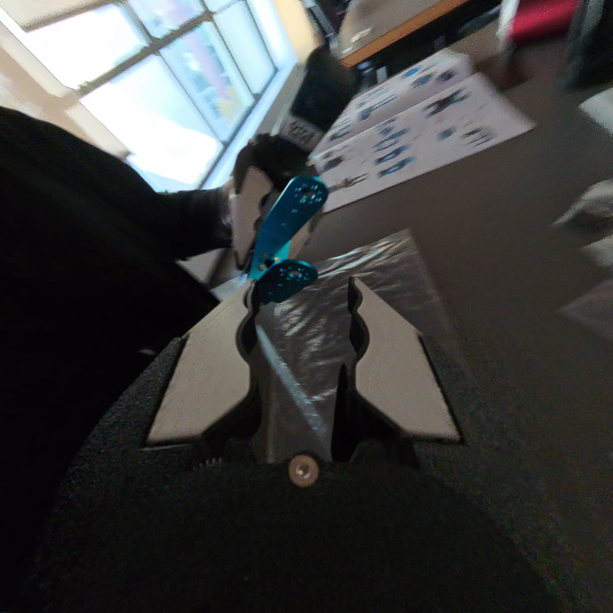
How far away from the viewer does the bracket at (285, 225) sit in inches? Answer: 6.7
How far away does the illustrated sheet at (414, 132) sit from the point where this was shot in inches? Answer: 16.0
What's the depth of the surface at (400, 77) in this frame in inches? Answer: 22.1
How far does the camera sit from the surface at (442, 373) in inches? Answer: 3.0
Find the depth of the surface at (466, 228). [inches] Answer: 10.5
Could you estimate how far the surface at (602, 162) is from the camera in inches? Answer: 9.3
